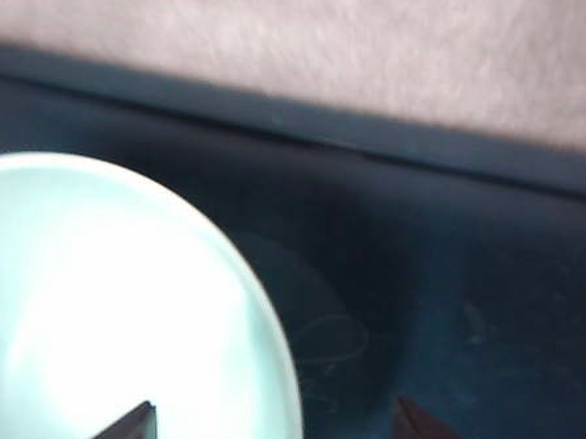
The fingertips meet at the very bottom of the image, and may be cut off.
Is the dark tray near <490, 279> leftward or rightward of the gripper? right
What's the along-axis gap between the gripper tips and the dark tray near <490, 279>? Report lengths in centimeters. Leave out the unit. 4.4
